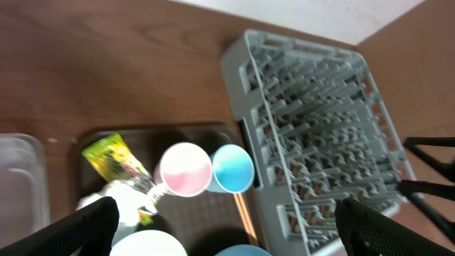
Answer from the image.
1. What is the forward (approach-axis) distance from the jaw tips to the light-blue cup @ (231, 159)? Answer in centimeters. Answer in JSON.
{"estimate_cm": 26.4}
